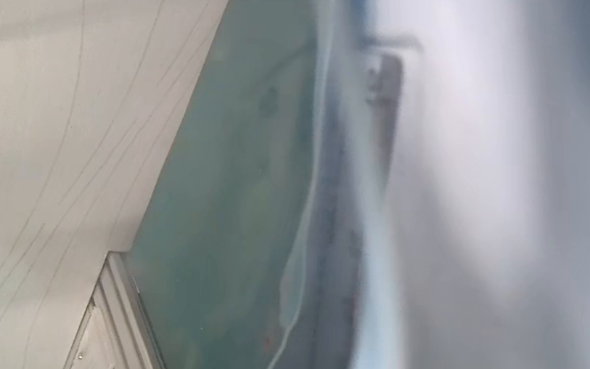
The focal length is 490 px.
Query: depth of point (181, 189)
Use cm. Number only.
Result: 51.4
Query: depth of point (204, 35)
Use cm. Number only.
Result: 53.4
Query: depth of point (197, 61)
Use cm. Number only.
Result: 54.2
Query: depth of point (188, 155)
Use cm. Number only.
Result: 51.6
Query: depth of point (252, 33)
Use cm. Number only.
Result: 46.1
